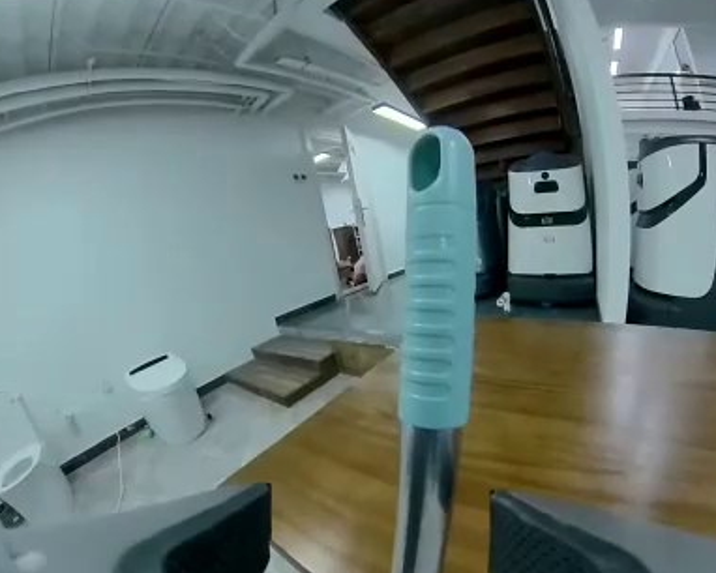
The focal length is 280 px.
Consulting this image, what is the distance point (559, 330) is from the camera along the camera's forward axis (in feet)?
1.503

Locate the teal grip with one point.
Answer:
(437, 287)

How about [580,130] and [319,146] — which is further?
[319,146]

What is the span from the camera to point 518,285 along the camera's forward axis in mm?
1906

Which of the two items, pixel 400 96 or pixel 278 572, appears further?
pixel 400 96

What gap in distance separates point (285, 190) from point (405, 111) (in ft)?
6.490

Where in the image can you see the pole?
[417, 519]

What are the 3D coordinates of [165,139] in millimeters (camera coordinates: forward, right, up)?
(2086, -1580, 1279)

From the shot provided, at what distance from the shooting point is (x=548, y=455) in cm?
20.6

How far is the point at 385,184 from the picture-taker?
4.145m

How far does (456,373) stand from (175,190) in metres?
2.723

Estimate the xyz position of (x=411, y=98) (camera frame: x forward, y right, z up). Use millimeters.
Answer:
(2398, 449, 1717)

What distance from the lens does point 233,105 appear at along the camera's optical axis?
2429 millimetres

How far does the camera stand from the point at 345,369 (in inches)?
81.22

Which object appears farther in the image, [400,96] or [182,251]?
[400,96]

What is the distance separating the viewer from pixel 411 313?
99 mm

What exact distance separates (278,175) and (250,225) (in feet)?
2.192

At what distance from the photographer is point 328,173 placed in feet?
12.139

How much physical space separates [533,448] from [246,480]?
1.029ft
